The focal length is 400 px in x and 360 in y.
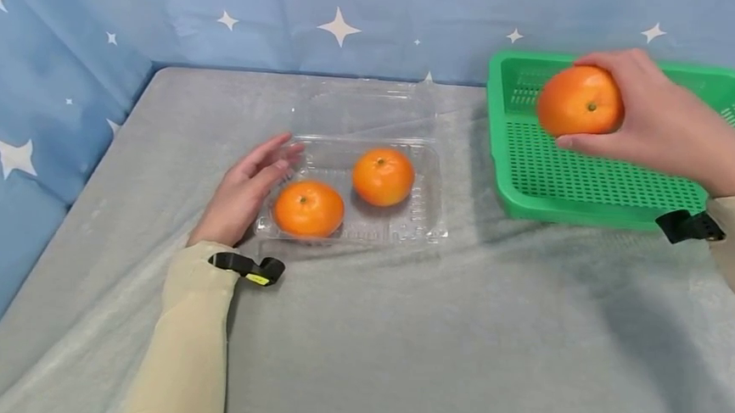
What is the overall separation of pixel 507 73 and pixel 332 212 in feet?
1.035

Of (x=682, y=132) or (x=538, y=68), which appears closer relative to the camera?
(x=682, y=132)

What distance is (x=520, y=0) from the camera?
1.616 ft

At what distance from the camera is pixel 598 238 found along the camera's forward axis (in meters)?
0.486

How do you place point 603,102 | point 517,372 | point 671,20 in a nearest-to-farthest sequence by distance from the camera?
point 603,102, point 517,372, point 671,20

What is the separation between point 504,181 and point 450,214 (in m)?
0.108

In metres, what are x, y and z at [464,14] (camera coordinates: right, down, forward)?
(0.133, -0.292, 0.519)

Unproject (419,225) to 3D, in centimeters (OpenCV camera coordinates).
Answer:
(6.5, 2.6, 49.8)

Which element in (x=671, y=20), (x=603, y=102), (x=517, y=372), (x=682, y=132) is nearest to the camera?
(x=682, y=132)

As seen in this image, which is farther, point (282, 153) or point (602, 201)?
point (282, 153)

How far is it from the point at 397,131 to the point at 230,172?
0.763ft

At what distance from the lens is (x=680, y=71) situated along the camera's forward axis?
1.678ft

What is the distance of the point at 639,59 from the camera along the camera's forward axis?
0.987ft

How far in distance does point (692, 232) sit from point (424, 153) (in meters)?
0.304

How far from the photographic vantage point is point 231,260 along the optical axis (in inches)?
16.62

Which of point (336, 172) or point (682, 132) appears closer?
point (682, 132)

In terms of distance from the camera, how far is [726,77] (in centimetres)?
48.3

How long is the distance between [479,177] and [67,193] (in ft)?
1.739

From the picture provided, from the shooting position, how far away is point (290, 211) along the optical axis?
43.9 cm

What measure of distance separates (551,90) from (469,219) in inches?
8.37

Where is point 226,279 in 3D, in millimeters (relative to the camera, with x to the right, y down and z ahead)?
(-136, 78, 408)

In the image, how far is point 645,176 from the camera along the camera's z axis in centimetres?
44.0

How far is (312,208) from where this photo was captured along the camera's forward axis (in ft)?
1.442
